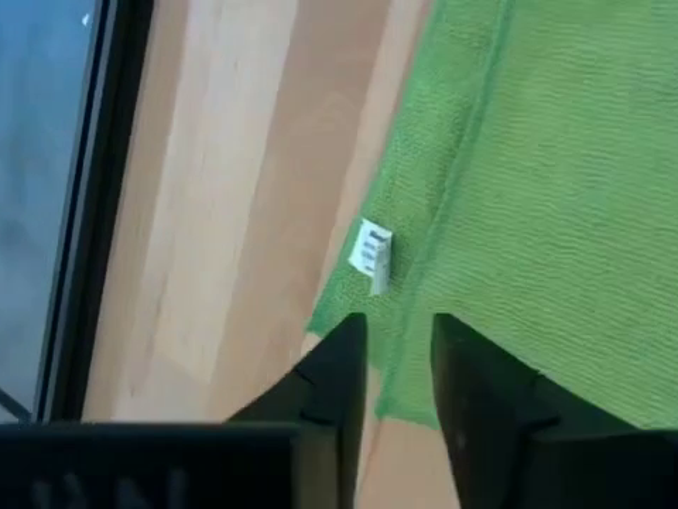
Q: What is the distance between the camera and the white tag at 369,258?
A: approx. 0.192 meters
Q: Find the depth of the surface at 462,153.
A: approx. 0.171 meters
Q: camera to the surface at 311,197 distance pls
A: approx. 0.207 meters
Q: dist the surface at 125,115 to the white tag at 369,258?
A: approx. 0.177 meters
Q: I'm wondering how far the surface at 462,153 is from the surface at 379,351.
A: approx. 0.086 meters
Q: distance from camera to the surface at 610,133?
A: approx. 0.146 meters
